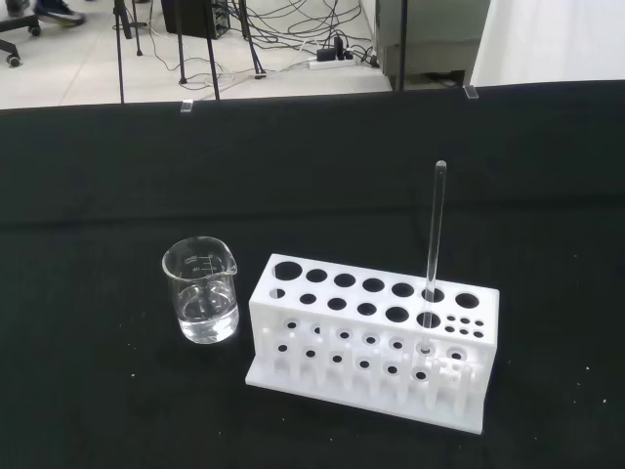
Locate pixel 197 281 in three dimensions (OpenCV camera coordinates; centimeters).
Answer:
(-11.4, 4.5, 57.7)

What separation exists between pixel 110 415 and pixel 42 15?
3277 millimetres

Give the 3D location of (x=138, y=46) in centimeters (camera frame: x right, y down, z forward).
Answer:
(-87.1, -93.1, 295.8)

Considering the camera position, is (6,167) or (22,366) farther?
(6,167)

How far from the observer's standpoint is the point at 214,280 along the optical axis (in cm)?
59.0

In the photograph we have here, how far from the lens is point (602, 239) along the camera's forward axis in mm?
748

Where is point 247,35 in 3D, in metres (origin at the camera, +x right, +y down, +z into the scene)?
(-0.324, -0.957, 2.867)

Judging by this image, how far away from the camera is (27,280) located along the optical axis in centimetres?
71.8

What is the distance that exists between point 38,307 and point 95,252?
0.10m

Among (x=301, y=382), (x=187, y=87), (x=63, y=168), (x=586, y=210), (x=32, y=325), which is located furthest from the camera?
(x=187, y=87)

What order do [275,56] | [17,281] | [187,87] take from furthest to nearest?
[275,56] → [187,87] → [17,281]

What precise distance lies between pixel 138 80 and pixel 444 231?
90.33 inches

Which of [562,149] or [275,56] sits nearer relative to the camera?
[562,149]

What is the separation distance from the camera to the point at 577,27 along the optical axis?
1393mm

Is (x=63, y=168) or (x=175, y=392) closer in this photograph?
(x=175, y=392)

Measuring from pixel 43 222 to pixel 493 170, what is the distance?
62.8 centimetres

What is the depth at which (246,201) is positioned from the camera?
0.82 meters

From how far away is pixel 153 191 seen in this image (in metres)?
0.85

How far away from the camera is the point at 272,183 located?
85.8 cm

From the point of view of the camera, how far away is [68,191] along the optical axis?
85.4cm

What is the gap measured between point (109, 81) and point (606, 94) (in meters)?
2.27

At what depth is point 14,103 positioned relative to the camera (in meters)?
2.60

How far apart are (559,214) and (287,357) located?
429mm
